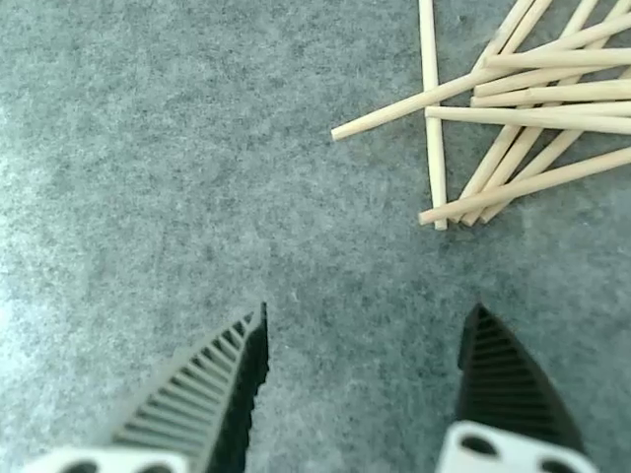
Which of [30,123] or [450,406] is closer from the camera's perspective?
[450,406]

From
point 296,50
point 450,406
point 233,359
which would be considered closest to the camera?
point 233,359

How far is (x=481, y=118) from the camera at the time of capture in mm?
147

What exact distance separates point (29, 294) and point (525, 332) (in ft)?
0.531

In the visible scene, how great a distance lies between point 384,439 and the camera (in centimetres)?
13.0

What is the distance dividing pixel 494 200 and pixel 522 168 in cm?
1.7

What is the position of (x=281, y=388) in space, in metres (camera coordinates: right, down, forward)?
(-0.008, 0.048, 0.138)

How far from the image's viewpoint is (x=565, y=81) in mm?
149

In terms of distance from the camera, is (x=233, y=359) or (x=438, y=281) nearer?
(x=233, y=359)

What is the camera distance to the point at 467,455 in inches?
2.79

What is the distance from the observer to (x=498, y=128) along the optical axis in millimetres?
149

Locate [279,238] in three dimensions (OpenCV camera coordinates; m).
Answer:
(-0.009, 0.002, 0.149)

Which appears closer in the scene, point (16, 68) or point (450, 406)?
point (450, 406)

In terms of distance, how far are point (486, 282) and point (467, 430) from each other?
2.76 inches

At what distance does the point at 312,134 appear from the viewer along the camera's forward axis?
0.157 meters

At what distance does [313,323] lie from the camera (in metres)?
0.141

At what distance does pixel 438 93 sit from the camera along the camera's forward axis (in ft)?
0.495

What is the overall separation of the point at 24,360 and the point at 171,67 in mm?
116

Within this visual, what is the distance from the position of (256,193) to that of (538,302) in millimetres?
95

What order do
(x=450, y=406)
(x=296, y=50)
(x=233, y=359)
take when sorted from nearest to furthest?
(x=233, y=359) < (x=450, y=406) < (x=296, y=50)

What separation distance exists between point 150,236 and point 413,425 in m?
0.104

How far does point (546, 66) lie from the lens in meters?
0.149

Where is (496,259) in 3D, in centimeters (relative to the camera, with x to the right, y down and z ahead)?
(5.8, 0.8, 13.9)
